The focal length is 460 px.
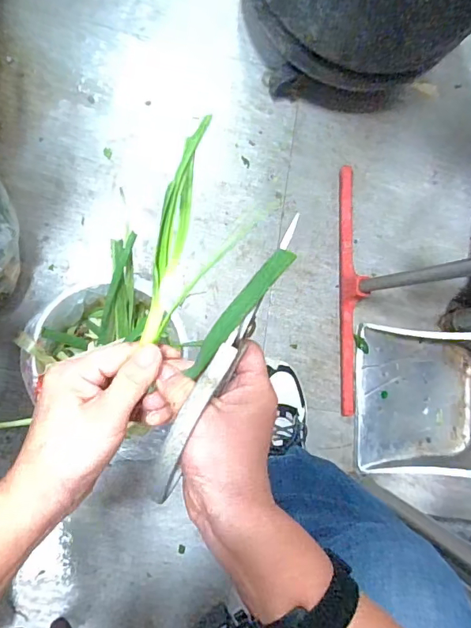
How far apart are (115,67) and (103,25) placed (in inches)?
3.17

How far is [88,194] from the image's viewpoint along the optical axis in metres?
0.77

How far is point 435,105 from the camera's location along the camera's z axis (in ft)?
2.94

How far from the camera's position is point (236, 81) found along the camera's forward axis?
84.0 cm

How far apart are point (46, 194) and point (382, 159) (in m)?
0.61

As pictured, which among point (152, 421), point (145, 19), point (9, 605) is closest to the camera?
point (152, 421)

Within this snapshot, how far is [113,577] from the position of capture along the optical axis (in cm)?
76.5

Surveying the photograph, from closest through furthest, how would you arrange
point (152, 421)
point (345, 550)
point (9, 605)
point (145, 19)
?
1. point (152, 421)
2. point (345, 550)
3. point (9, 605)
4. point (145, 19)

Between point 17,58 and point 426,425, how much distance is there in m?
0.95

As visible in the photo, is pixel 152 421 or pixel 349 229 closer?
pixel 152 421

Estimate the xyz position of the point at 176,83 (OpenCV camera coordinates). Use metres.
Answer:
(-0.104, -0.407, 0.821)

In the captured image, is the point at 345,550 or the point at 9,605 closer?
the point at 345,550

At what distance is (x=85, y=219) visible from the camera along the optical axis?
774 millimetres

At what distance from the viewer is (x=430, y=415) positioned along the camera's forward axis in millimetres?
852

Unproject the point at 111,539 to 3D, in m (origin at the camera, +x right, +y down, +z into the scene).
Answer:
(-0.206, 0.372, 0.768)

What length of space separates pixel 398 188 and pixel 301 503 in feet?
2.01

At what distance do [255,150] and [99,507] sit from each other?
0.67m

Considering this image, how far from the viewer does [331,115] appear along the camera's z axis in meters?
0.88

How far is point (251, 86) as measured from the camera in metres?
0.84

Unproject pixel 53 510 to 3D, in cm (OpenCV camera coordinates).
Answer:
(-10.7, 11.5, 27.2)

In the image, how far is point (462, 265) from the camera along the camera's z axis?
1.897 feet

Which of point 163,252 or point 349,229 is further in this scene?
point 349,229

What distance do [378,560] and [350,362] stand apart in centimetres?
47.4
